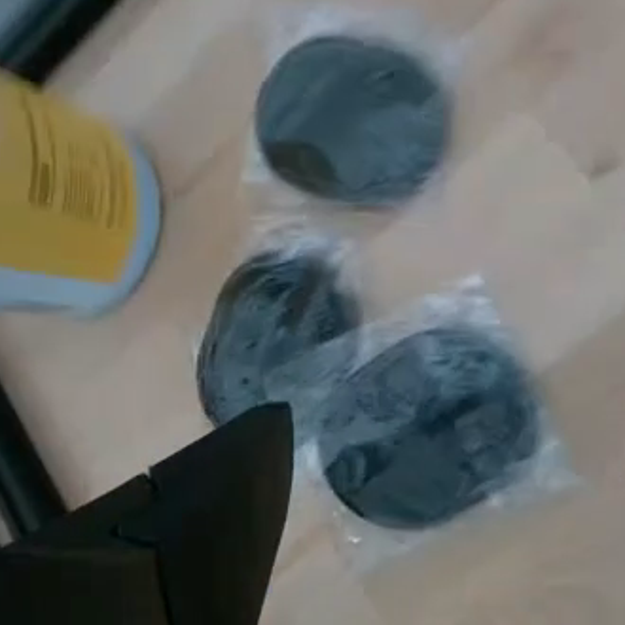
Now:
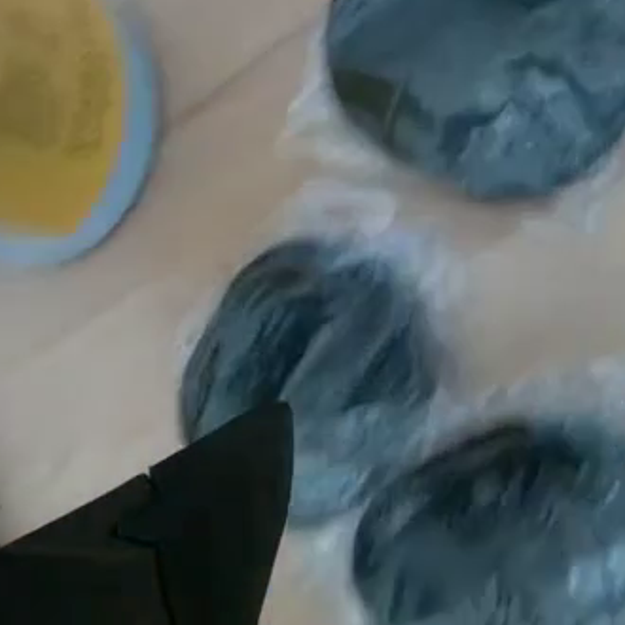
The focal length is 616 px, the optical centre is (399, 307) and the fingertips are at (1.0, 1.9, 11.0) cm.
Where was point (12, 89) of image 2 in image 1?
[73, 188]
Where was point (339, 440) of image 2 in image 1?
[302, 371]
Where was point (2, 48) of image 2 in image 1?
[65, 165]
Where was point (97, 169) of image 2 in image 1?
[125, 235]
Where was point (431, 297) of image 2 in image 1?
[345, 270]
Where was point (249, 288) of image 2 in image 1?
[229, 291]
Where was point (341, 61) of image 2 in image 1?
[271, 142]
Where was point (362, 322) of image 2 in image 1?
[303, 292]
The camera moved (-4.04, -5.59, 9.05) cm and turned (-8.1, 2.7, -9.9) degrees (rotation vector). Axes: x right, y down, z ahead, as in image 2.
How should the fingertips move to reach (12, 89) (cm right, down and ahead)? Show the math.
Same point in image 1: (73, 188)
Lens distortion: small
Without the rotation = (73, 188) rotated by (8.1, -2.7, 9.9) degrees = (54, 28)
Disparity in y = 28 − 89 = -61 px
Pixels from centre = 28 − 307 = -279 px
Depth = (focal length × move down − pixels from centre × move ahead) ÷ disparity = (616 × (-5.59) − (-279) × 9.05) ÷ (-61) = (-3443.44 − (-2524.95)) ÷ (-61) = -918.49 ÷ (-61) = 15.1 cm
Right of the camera = (x − centre x) × depth ÷ focal length = (12 − 399) × 15.1 ÷ 616 = -9.5 cm
Down from the camera = (y − centre y) × depth ÷ focal length = (89 − 307) × 15.1 ÷ 616 = -5.3 cm
From the fingertips = (right, down, depth) − fingertips = (-9.5, -5.3, 15.1) − (1.0, 1.9, 11.0) = (-10.5, -7.2, 4.1) cm
Between the fingers? no
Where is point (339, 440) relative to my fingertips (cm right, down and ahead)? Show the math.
Same point in image 1: (302, 371)
Lens distortion: small
Without the rotation = (302, 371) rotated by (8.1, -2.7, 9.9) degrees = (270, 264)
Disparity in y = 264 − 440 = -176 px
Pixels from centre = 264 − 307 = -43 px
Depth = (focal length × move down − pixels from centre × move ahead) ÷ disparity = (616 × (-5.59) − (-43) × 9.05) ÷ (-176) = (-3443.44 − (-389.15)) ÷ (-176) = -3054.29 ÷ (-176) = 17.4 cm
Right of the camera = (x − centre x) × depth ÷ focal length = (339 − 399) × 17.4 ÷ 616 = -1.7 cm
Down from the camera = (y − centre y) × depth ÷ focal length = (440 − 307) × 17.4 ÷ 616 = 3.8 cm
From the fingertips = (right, down, depth) − fingertips = (-1.7, 3.8, 17.4) − (1.0, 1.9, 11.0) = (-2.7, 1.9, 6.4) cm
Between the fingers? no
